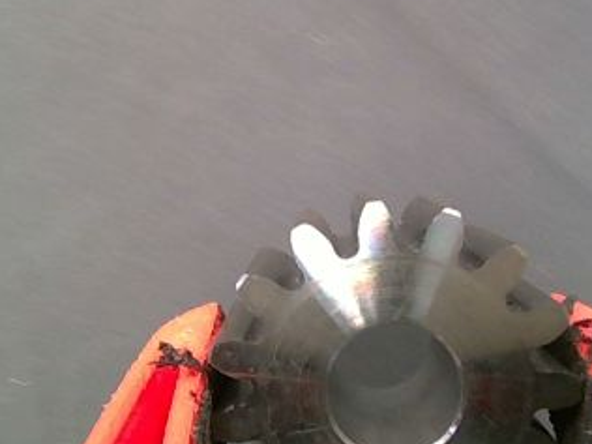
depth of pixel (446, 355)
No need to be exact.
Somewhere near 79 millimetres.

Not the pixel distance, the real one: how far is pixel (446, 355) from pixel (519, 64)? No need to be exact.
Roughly 100 millimetres.

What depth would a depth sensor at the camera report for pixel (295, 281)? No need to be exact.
About 85 millimetres.

